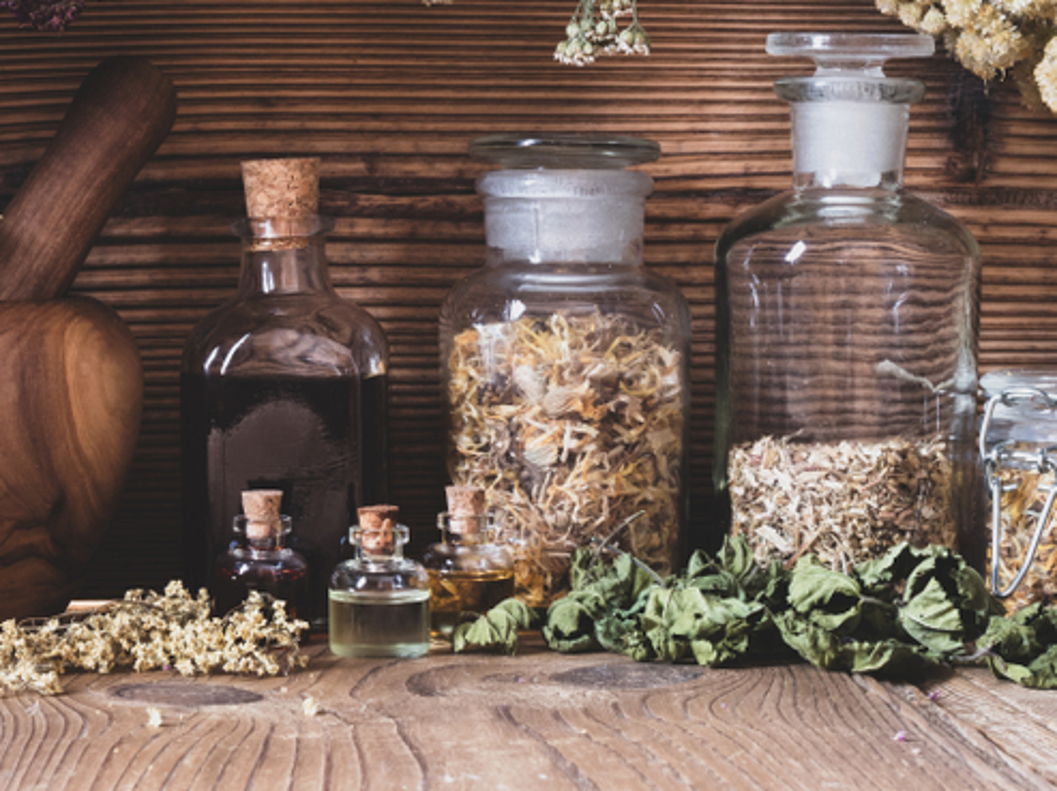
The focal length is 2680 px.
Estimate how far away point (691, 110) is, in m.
1.13
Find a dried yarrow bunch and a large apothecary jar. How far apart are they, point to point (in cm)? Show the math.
Dried yarrow bunch: pixel (146, 639), depth ~ 96.4 cm
Large apothecary jar: pixel (845, 329), depth ~ 103.7 cm
Offset across the image ~ 28.5 cm
Depth offset = 103.7 - 96.4 = 7.3 cm
Distance = sqrt(offset across the image**2 + depth offset**2) = sqrt(28.5**2 + 7.3**2) = 29.4 cm
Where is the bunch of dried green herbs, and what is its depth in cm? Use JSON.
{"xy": [809, 616], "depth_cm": 95.5}
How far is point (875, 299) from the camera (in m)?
1.04
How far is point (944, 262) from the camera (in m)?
1.04
